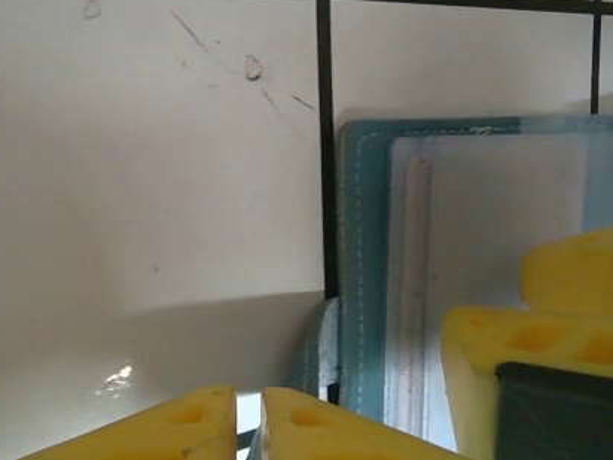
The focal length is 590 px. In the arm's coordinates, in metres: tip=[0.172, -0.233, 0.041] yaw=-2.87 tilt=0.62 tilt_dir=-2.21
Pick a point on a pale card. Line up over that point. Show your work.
Pale card: pixel (497, 213)
Going straight down, the gripper lands at: (171, 350)
Error right in the picture ≈ 0.089 m
Error up in the picture ≈ 0.024 m
Picture right, in the arm's axes = (cos(yaw), sin(yaw)) = (cos(-2.87), sin(-2.87)) = (-0.963, -0.268)
Picture up, in the arm's axes = (-sin(yaw), cos(yaw)) = (0.268, -0.963)
Move = error right × picture right + error up × picture up = 0.089 × (-0.963, -0.268) + 0.024 × (0.268, -0.963) = (-0.079, -0.047) m
Target = tip + move = (0.172, -0.233) + (-0.079, -0.047) = (0.093, -0.280) m
Distance to move = √((-0.079)² + (-0.047)²) = 0.092 m
Already lined up (within 0.02 m)? 0.092 ≥ 0.02, so no
